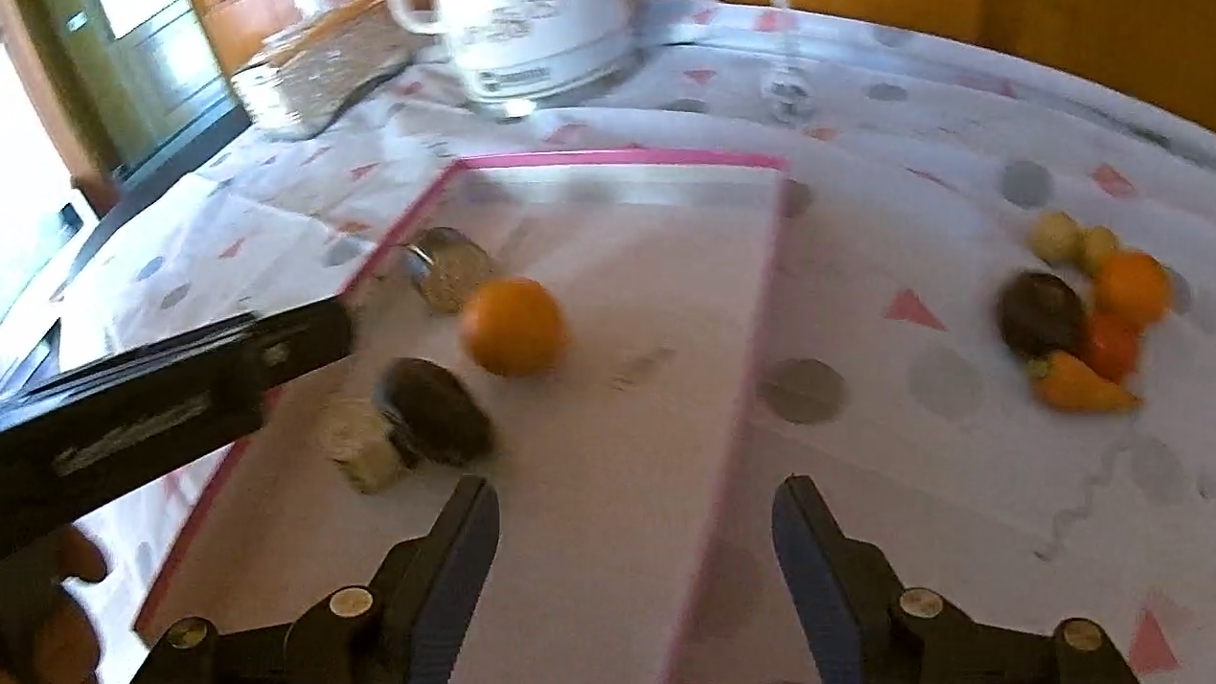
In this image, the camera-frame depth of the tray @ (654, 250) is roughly 10.8 inches.
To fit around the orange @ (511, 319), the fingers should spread 1.5 inches.
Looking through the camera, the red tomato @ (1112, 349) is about 7.1 inches away.
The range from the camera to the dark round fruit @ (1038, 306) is 7.8 inches.
